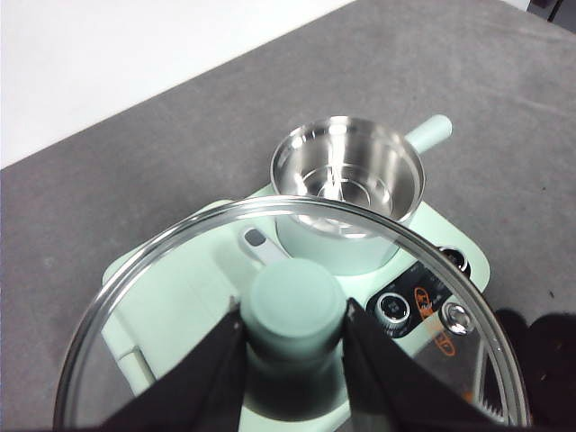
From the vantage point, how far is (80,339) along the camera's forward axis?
14.5 centimetres

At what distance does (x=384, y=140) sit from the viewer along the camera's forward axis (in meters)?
0.438

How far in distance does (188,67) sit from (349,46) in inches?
11.72

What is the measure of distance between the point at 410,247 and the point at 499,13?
2.770ft

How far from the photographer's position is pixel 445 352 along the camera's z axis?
396 millimetres

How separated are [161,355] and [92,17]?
1.511 ft

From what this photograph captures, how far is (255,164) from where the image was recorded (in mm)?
607

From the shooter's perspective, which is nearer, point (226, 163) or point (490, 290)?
point (490, 290)

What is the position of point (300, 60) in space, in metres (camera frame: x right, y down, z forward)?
(0.010, -0.283, 0.745)

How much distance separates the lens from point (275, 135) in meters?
0.640

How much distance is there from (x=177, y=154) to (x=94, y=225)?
0.156 m

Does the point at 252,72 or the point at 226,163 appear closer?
the point at 226,163

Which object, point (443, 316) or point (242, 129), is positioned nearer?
point (443, 316)

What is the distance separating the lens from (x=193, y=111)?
2.210ft

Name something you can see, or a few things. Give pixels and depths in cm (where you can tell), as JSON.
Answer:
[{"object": "small steamer", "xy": [346, 179], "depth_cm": 45.8}, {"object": "glass lid", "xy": [180, 271]}]

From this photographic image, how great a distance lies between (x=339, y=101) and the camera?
2.237ft

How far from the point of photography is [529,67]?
2.376 feet

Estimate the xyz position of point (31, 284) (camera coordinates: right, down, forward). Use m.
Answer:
(-0.323, 0.084, 0.503)
